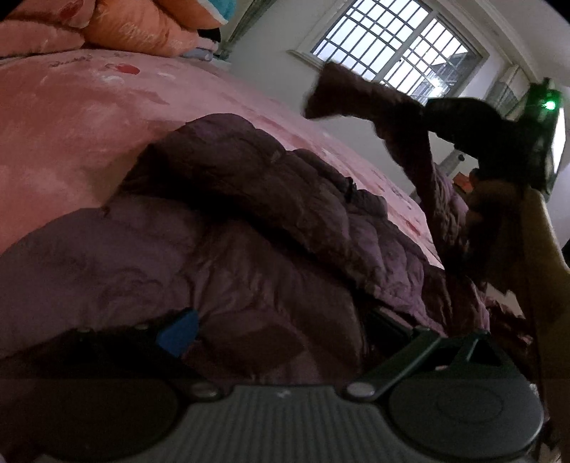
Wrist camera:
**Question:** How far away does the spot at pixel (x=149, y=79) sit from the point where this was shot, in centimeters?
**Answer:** 41.5 cm.

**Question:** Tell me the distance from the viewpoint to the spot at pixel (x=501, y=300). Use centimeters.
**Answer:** That's 146.5 cm.

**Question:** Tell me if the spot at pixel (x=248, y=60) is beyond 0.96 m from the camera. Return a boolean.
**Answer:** true

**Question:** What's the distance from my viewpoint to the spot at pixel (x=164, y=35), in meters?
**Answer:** I'd estimate 0.526 m.

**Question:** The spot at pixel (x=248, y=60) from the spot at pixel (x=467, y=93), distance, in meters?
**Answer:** Around 2.128 m.

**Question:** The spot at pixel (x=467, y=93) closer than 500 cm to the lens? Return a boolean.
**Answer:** true

